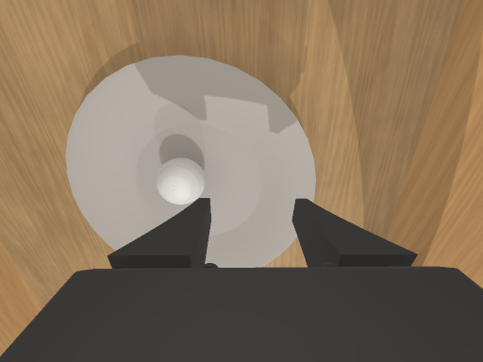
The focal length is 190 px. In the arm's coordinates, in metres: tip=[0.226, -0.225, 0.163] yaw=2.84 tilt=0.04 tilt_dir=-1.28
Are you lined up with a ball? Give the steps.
Ball: at (180, 181)
Spot straight below the gripper: (247, 165)
Offset right in the image ~ -0.052 m
Offset up in the image ~ -0.001 m
Image right, in the arm's axes = (cos(yaw), sin(yaw)) = (cos(2.84), sin(2.84)) = (-0.955, 0.297)
Image up, in the arm's axes = (-sin(yaw), cos(yaw)) = (-0.297, -0.955)
Move = offset right * image right + offset up * image up = -0.052 * (-0.955, 0.297) + (-0.001) * (-0.297, -0.955) = (0.050, -0.014) m
Target = tip + move = (0.226, -0.225) + (0.050, -0.014) = (0.276, -0.239) m
Distance to move = sqrt(0.050**2 + (-0.014)**2) = 0.052 m
Lined up (within 0.02 m)? 0.052 >= 0.02, so no
